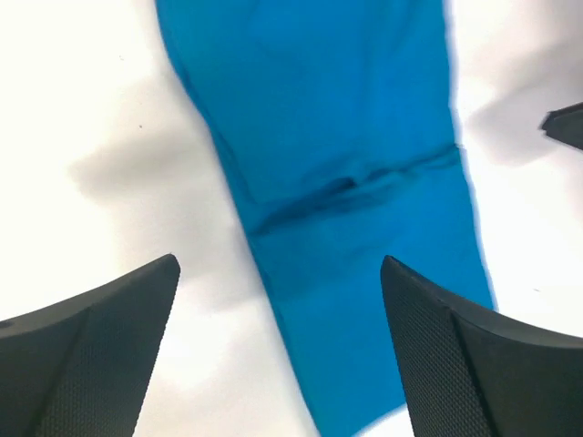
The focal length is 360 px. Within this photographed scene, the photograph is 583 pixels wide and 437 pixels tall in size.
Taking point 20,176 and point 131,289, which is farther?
point 20,176

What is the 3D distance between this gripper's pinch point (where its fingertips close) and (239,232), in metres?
0.096

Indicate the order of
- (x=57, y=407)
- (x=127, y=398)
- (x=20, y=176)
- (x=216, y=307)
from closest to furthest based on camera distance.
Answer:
(x=57, y=407)
(x=127, y=398)
(x=20, y=176)
(x=216, y=307)

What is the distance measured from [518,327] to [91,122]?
21.5 cm

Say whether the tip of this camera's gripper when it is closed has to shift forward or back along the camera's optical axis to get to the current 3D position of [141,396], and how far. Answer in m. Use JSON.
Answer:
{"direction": "back", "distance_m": 0.034}

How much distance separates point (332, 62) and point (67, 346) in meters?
0.226

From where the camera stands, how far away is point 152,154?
212mm

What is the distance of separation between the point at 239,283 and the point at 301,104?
127 mm

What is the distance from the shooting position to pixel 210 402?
9.77 inches

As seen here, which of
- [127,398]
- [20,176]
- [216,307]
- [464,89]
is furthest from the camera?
[464,89]

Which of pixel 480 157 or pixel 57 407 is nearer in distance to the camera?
pixel 57 407

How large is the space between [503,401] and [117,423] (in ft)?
0.317

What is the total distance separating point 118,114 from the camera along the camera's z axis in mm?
202

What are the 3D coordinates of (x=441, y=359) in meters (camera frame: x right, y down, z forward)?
(0.037, 0.034, 0.088)

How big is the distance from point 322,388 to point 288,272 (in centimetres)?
9.7

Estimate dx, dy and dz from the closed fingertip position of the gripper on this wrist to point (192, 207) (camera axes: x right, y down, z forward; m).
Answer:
(-0.056, -0.026, 0.076)

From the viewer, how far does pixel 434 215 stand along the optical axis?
0.963ft

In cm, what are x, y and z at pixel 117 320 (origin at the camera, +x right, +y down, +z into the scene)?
(-4.8, 2.7, 9.8)

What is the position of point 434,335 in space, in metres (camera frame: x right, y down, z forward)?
(0.037, 0.029, 0.092)

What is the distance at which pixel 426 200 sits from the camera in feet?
0.944

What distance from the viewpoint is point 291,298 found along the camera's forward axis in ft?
0.822

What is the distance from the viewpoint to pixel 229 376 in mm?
251

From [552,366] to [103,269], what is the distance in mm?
216

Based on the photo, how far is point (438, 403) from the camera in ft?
0.295

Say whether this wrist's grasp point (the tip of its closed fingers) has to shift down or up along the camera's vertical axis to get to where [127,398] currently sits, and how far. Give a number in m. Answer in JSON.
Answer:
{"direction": "down", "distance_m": 0.035}

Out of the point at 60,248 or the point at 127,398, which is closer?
the point at 127,398

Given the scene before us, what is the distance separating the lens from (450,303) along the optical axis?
3.70 inches
